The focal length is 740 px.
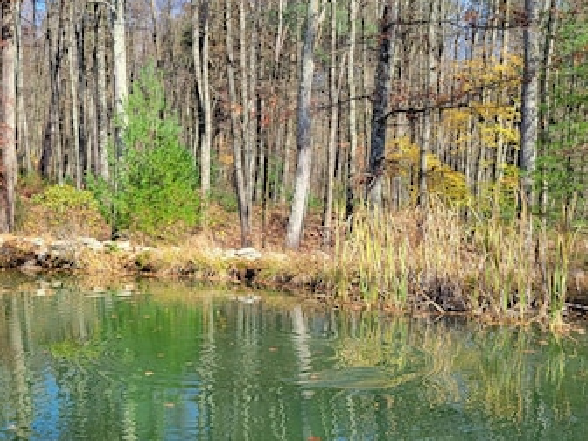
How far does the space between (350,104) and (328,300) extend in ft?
29.0

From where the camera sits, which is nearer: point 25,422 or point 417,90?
point 25,422

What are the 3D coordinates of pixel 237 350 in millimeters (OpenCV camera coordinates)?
(-558, 1282, 7220)

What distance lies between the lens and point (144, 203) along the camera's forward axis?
1322 cm

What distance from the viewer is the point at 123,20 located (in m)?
14.3

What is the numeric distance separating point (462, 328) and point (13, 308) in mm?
5668

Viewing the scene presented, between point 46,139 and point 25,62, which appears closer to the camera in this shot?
point 46,139

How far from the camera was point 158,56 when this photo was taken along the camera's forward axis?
27272 mm

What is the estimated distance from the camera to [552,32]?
13.3 metres

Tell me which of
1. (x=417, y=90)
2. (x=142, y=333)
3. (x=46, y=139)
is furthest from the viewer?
(x=46, y=139)

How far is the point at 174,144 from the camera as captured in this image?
43.7 ft

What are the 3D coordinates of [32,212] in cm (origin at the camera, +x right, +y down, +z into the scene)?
(-593, -16, 1688)

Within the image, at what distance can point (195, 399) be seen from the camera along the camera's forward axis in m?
5.65

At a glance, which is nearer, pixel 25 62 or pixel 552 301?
pixel 552 301

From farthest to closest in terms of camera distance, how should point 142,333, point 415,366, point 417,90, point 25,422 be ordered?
point 417,90
point 142,333
point 415,366
point 25,422

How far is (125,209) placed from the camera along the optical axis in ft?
43.6

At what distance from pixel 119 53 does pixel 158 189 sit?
272 cm

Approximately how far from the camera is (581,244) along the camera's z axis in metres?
9.33

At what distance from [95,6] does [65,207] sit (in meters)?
9.32

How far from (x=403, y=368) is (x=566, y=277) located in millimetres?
2967

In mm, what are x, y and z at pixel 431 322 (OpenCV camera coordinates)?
(1630, 1221, 8765)

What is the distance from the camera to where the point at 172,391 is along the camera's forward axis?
587 centimetres

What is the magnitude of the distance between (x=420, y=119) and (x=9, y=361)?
1260 cm
